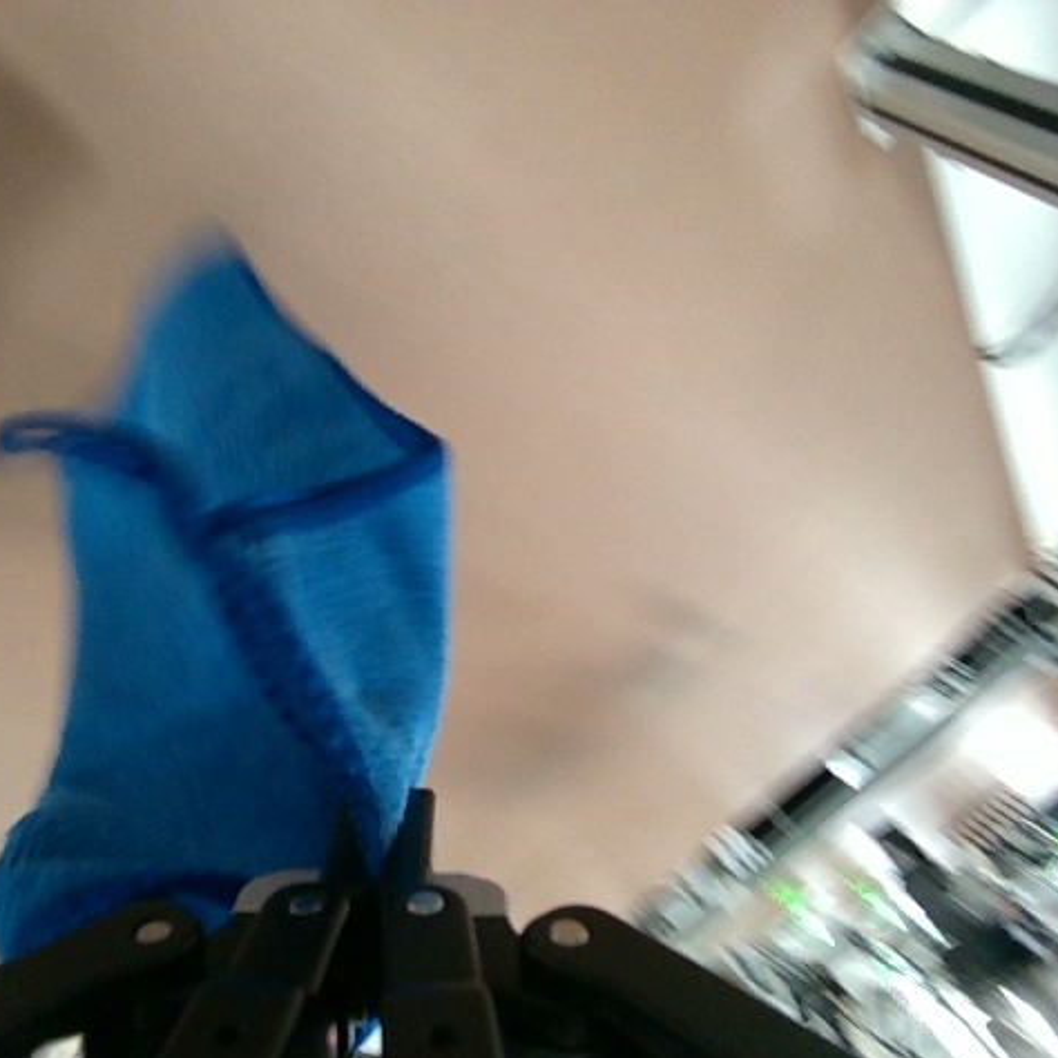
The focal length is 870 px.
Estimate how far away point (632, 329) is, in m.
0.52
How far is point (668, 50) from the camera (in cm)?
41.1
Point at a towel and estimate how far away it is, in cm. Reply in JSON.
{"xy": [257, 512], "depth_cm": 19.4}
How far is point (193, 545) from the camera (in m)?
0.20
